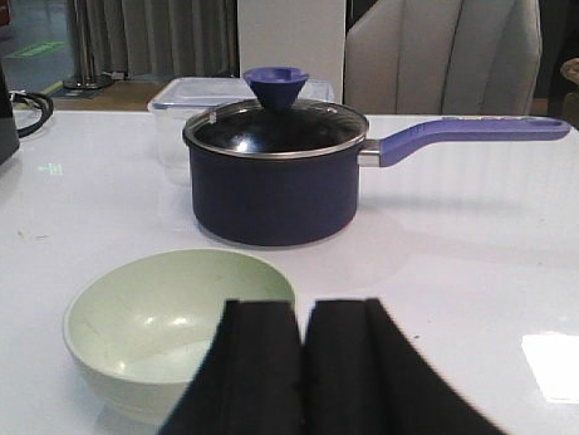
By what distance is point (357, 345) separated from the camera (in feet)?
0.336

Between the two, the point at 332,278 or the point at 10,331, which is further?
the point at 332,278

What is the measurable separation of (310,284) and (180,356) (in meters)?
0.124

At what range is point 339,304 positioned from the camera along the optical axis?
0.114 meters

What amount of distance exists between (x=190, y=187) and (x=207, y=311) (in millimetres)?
245

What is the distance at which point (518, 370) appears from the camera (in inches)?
16.01

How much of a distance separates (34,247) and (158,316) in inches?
6.68

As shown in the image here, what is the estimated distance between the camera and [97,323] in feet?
1.326

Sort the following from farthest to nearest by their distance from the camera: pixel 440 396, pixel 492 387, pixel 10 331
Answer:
pixel 10 331 > pixel 492 387 > pixel 440 396

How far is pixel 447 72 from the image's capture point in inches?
62.57

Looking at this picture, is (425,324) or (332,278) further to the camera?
(332,278)

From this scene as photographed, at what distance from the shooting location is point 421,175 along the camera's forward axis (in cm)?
70.7

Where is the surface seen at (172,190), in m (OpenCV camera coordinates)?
(-0.126, -0.029, 0.668)

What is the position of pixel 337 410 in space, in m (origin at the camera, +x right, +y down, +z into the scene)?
(0.007, 0.027, 0.088)

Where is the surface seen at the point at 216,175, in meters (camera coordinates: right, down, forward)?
(-0.062, -0.036, 0.527)

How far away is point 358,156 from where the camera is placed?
1.848 ft

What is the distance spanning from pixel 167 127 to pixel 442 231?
0.330m

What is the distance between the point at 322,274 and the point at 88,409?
0.209m

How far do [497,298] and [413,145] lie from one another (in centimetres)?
15.4

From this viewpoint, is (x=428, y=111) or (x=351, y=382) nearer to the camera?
(x=351, y=382)

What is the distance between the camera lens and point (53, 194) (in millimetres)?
654

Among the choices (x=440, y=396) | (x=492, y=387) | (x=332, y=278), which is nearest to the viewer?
(x=440, y=396)

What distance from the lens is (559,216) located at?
0.610m
